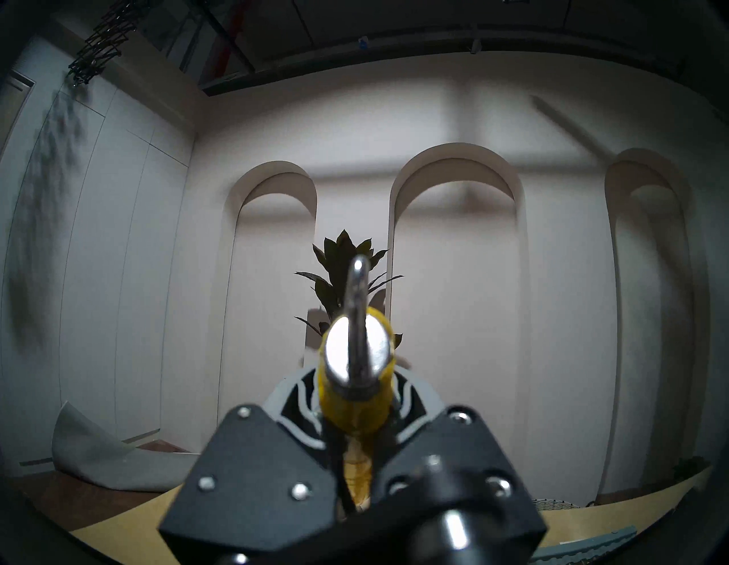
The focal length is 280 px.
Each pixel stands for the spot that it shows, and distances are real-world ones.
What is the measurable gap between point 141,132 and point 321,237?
1.522 meters

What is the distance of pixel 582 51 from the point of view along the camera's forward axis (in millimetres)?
1528

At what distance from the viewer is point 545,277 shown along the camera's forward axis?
4.692 ft

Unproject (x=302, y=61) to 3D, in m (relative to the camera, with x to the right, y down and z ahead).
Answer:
(-0.445, -1.741, 1.988)

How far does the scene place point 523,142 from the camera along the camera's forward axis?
61.60 inches

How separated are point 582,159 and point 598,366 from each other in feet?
3.957

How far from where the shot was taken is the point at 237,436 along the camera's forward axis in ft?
0.222

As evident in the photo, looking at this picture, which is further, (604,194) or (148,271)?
(148,271)

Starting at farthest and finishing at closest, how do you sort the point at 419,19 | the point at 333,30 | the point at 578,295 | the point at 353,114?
the point at 333,30 → the point at 419,19 → the point at 353,114 → the point at 578,295

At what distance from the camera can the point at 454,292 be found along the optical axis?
172.7 centimetres

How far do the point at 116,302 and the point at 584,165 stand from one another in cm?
310.5

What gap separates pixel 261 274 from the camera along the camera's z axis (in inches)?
82.71

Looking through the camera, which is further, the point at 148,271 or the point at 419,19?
the point at 419,19

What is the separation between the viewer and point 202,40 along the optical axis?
2.918 metres

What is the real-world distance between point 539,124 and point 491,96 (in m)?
0.367

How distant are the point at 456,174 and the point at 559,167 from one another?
638 millimetres

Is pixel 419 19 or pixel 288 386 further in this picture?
pixel 419 19

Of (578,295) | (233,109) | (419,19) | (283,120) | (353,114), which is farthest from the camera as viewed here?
(419,19)

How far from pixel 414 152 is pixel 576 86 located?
1.253 meters

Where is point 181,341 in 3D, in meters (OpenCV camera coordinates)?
(-1.345, 0.465, 1.991)

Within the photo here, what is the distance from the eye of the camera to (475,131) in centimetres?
165.0

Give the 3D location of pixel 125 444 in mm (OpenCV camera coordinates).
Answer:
(-1471, 1037, 1422)

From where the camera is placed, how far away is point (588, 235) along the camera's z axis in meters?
1.393
